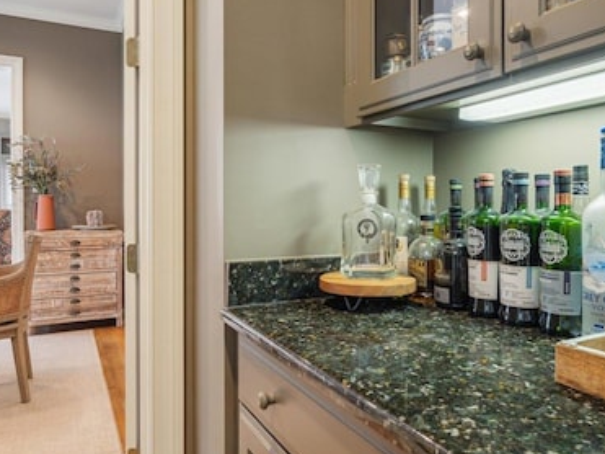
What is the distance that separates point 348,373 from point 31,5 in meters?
4.78

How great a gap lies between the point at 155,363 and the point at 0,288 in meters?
1.62

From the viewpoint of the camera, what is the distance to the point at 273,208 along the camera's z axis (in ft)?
4.14

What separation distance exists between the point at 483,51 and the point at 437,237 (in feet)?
1.92

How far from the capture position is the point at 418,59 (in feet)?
3.64

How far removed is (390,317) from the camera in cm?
111

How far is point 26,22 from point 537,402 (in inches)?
200

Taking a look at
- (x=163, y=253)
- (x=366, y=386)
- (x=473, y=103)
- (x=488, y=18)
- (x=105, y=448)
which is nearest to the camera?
(x=366, y=386)

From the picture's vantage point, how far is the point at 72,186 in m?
4.53

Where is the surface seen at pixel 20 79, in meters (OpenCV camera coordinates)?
(-2.53, -1.34, 4.31)

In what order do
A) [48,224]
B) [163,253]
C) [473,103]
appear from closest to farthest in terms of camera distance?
1. [473,103]
2. [163,253]
3. [48,224]

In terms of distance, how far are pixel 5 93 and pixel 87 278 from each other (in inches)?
190

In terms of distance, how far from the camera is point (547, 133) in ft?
3.87

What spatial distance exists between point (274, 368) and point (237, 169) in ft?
1.64

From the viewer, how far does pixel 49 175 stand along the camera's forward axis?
427cm

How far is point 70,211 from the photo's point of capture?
452cm

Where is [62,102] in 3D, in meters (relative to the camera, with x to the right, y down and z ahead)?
(-2.24, -1.18, 4.50)

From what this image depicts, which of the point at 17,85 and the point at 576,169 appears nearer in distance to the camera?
the point at 576,169

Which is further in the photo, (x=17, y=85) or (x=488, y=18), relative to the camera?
(x=17, y=85)

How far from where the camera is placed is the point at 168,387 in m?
1.46

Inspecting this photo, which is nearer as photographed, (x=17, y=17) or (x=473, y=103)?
(x=473, y=103)

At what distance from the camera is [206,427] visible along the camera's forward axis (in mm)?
1383

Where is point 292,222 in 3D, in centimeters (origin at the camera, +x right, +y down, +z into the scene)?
(-2, -1, 129)
